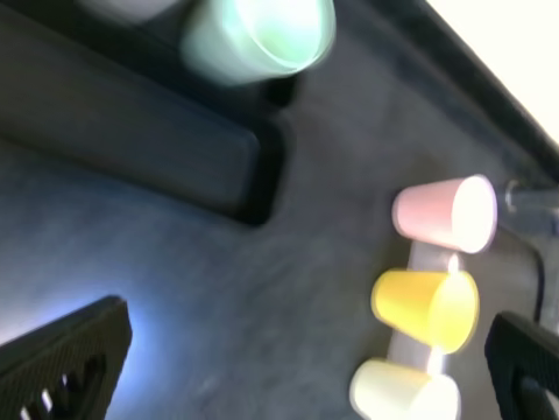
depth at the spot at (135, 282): 10 inches
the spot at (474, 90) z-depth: 19 inches
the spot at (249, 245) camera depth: 12 inches
